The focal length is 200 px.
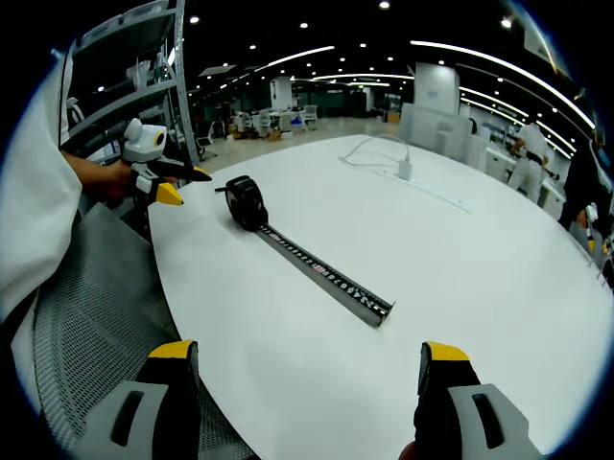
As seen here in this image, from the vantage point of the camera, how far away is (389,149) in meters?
0.738

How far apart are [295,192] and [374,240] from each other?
0.211 m

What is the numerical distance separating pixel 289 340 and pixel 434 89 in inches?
189.18

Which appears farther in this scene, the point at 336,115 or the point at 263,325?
the point at 336,115

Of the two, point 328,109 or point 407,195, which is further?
point 328,109

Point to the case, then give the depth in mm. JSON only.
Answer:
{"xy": [247, 201], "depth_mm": 310}

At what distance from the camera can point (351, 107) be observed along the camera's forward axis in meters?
4.710

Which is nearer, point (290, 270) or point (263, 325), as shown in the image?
point (263, 325)

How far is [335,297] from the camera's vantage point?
9.04 inches

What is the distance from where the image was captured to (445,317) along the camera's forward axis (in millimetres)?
194

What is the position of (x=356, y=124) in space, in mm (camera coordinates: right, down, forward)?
(1128, -2886, 4211)

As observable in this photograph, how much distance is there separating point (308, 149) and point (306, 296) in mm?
646

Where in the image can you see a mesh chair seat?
(85, 316)

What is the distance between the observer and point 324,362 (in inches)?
6.71

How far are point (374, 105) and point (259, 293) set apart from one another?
19.566ft

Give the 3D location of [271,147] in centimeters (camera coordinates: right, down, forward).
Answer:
(-65.0, -166.0, 318.1)

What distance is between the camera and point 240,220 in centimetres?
33.4

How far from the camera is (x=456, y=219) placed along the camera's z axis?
13.76 inches

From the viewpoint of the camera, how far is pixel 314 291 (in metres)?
0.237
